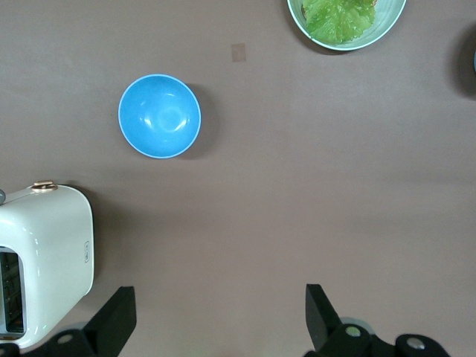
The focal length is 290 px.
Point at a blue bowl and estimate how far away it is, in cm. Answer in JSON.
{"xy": [159, 108], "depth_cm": 51.2}
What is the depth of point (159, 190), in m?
0.55
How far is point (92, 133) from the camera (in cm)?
53.0
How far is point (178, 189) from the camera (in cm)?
55.0
